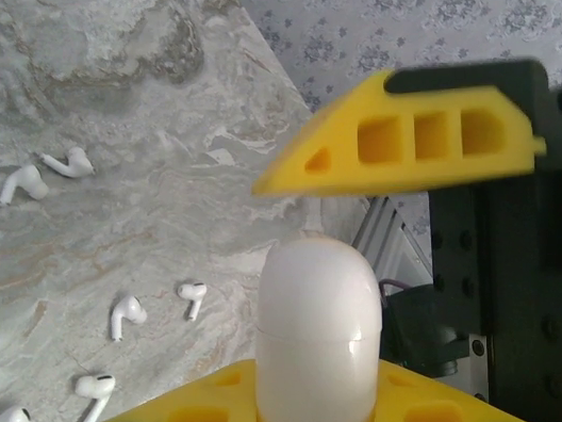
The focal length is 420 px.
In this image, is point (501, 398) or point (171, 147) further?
point (171, 147)

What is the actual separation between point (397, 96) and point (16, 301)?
0.859 feet

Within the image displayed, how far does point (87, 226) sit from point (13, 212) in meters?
0.05

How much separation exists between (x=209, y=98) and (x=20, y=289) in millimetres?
275

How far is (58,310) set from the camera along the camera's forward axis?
27.3cm

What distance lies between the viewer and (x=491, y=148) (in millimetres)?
96

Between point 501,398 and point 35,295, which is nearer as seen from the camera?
point 501,398

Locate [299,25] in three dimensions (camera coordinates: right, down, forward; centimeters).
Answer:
(2.9, -28.1, 64.2)

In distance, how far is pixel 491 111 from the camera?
0.09 metres

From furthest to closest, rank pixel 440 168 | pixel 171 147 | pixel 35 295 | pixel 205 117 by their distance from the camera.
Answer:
pixel 205 117 > pixel 171 147 > pixel 35 295 > pixel 440 168

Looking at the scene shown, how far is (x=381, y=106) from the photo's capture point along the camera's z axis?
0.306 feet

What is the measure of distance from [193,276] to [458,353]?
25.2cm

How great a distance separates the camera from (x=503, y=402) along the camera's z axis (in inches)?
4.92

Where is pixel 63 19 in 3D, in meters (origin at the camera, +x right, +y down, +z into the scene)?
(-0.179, -0.157, 0.361)

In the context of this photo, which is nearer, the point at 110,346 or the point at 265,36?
the point at 110,346

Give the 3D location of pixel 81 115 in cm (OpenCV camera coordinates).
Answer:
(-15.7, -7.5, 34.0)

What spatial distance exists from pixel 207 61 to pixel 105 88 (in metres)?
0.15

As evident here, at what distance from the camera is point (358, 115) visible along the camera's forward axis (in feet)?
0.31

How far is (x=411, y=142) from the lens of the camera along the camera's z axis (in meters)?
0.09

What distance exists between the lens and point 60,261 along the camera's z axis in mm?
286

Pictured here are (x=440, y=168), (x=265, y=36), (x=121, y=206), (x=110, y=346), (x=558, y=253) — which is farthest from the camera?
(x=265, y=36)

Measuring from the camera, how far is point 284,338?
6.2 centimetres
